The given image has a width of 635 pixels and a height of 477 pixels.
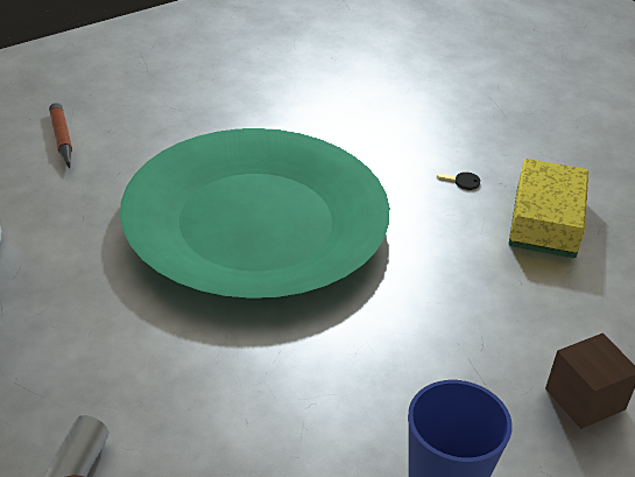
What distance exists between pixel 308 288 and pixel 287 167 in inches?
7.46

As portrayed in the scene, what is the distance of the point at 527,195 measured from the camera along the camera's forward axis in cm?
88.5

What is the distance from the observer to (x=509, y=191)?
3.104ft

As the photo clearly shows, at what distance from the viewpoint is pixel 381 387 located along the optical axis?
74.7 centimetres

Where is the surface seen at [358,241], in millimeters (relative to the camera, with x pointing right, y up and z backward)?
(36, -3, -856)

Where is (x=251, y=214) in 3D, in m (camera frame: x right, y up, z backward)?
(-0.062, 0.023, -0.896)

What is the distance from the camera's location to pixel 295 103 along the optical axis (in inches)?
41.38

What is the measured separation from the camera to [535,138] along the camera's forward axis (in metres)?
1.019

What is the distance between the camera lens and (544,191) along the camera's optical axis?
890mm

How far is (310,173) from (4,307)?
1.044 feet

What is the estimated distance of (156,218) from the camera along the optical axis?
87.5 centimetres

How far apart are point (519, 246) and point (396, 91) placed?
0.278m

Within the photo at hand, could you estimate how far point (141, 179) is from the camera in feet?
2.964

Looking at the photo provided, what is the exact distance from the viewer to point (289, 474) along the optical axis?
68.1 cm

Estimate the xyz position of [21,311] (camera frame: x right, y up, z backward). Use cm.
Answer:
(-24.7, -6.1, -79.2)

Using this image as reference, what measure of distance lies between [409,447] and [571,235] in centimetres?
31.7
